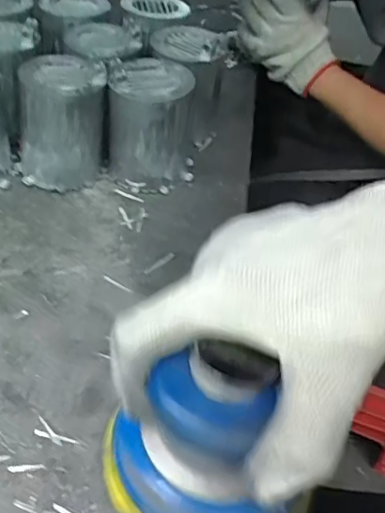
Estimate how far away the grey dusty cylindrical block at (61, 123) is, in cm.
57.7
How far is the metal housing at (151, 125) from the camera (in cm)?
58.0
